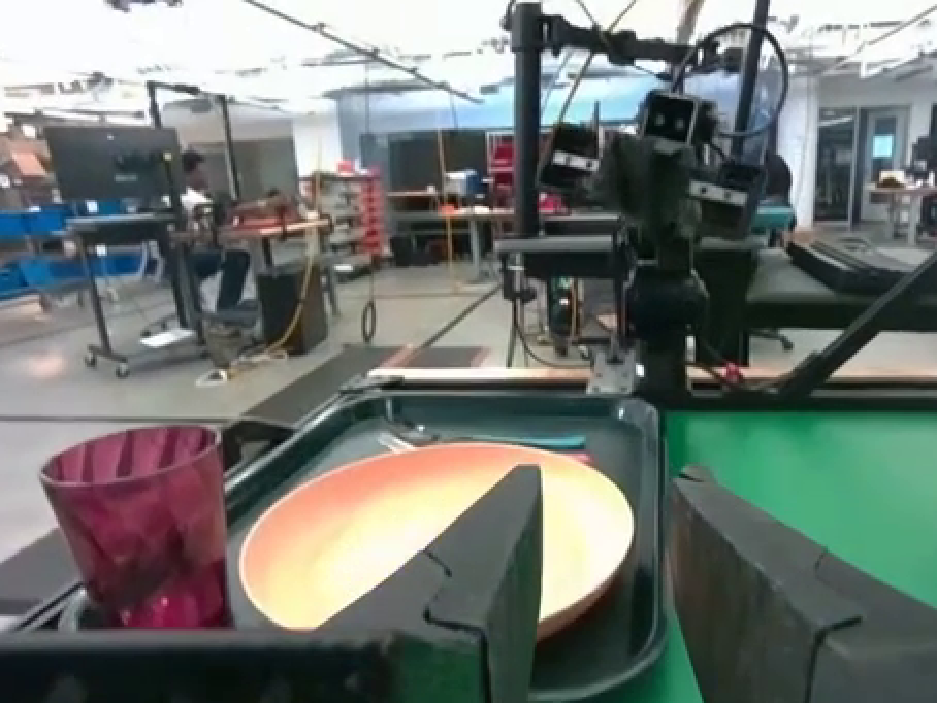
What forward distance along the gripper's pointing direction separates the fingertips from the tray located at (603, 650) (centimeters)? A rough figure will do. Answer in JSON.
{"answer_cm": 21}
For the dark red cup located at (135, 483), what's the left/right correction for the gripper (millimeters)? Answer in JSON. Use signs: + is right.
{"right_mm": -209}
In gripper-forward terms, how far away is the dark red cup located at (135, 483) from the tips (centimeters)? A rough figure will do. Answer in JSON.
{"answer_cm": 19}
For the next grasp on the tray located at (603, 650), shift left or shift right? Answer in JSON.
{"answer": "right"}
